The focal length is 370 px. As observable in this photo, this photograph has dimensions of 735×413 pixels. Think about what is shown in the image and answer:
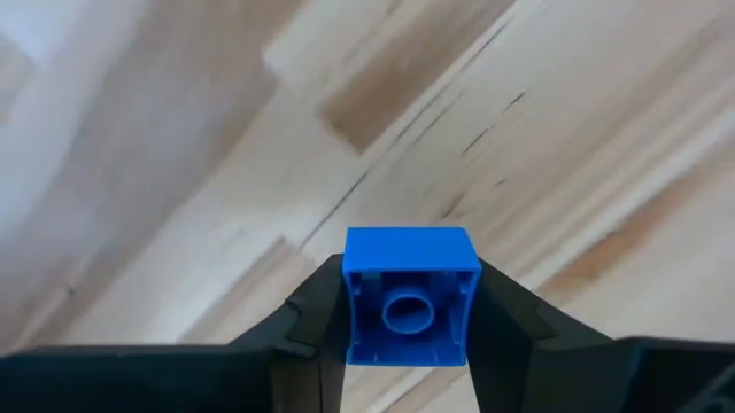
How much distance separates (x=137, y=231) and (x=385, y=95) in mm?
98

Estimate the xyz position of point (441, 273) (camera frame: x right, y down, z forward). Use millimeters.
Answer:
(18, 16, 92)

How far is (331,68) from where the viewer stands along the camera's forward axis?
0.379ft

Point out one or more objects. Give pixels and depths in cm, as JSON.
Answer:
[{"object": "small blue block", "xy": [410, 297], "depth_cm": 8.8}]

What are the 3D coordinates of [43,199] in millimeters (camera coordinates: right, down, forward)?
(-110, -4, 124)

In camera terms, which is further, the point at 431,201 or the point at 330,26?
the point at 431,201

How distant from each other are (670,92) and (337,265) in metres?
0.125

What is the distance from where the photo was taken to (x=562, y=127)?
126 mm

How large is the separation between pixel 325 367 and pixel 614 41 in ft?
0.425

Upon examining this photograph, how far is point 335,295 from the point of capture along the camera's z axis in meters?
0.079

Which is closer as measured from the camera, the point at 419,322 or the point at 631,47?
the point at 419,322

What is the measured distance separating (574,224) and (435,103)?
0.232ft

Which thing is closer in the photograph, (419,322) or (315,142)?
(419,322)

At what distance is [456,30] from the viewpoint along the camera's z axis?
114 millimetres

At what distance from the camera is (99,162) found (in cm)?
12.1

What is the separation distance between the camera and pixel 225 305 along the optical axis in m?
0.143

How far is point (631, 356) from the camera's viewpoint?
0.041 m

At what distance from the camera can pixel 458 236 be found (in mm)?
98
